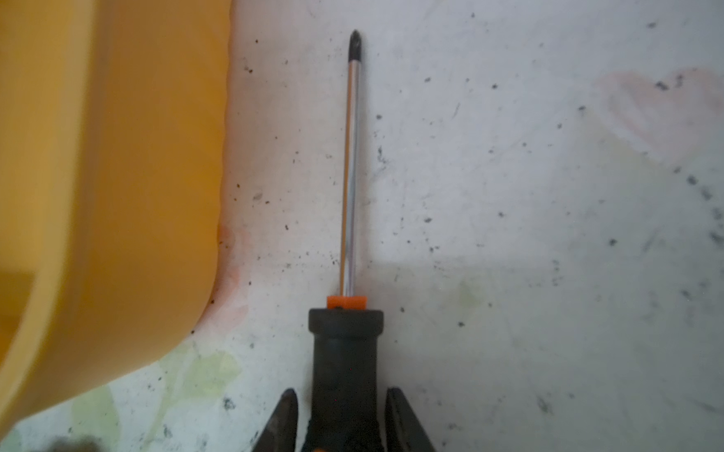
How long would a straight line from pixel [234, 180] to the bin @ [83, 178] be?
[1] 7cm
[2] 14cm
1
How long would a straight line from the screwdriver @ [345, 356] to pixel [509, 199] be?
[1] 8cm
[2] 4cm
1
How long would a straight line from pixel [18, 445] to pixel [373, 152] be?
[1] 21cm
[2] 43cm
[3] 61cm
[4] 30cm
1
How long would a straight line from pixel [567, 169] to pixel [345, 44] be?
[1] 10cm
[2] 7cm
1
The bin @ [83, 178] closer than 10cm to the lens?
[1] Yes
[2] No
1
